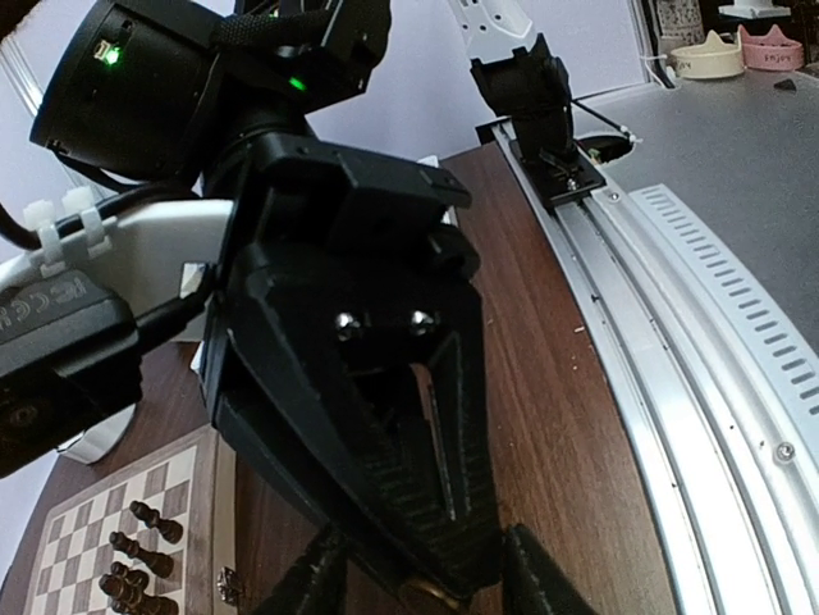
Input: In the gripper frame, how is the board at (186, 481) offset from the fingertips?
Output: 18.3 cm to the left, 14.1 cm down, 14.1 cm forward
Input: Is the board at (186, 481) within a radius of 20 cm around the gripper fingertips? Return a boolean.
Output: False
